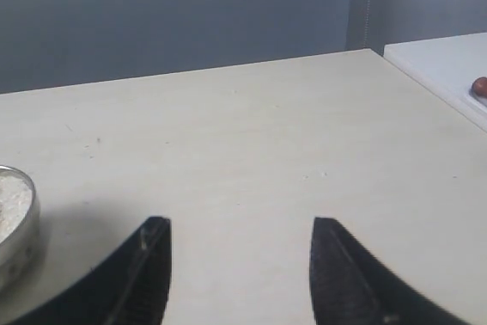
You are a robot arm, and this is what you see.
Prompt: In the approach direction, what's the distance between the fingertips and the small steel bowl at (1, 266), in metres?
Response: Still 0.141 m.

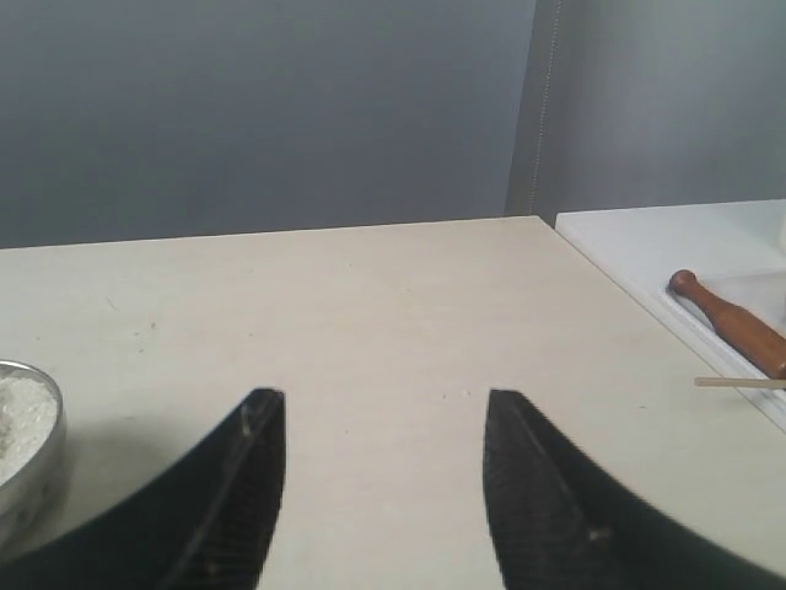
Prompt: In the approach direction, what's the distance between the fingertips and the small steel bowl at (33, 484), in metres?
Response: Still 0.150 m.

